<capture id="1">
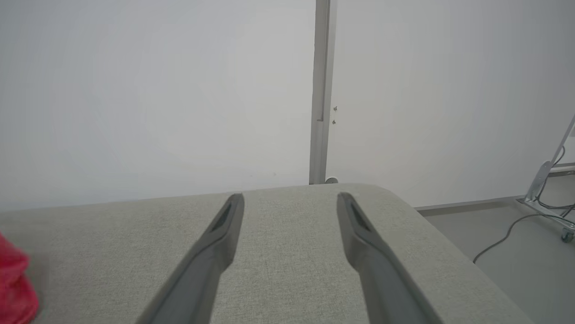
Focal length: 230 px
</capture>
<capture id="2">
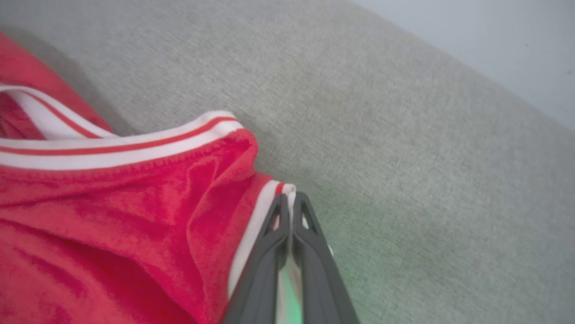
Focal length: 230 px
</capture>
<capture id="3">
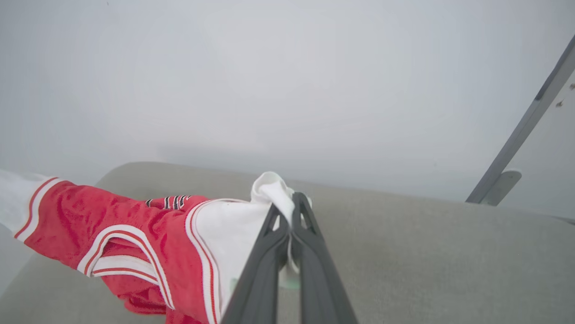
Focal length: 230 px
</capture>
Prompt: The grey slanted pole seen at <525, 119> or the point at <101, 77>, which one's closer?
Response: The grey slanted pole seen at <525, 119>.

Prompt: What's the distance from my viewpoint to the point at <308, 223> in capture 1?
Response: 356 mm.

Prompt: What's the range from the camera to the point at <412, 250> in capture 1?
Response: 312 mm.

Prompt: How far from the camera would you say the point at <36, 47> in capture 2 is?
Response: 168 mm.

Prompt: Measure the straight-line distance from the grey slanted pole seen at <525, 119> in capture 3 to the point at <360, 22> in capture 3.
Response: 333 mm.

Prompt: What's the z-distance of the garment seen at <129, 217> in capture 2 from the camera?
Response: 115 mm.

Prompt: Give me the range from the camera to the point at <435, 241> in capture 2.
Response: 147 mm.

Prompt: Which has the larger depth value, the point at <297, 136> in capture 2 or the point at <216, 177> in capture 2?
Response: The point at <297, 136> in capture 2.

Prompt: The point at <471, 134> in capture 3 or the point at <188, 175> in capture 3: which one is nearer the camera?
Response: The point at <471, 134> in capture 3.

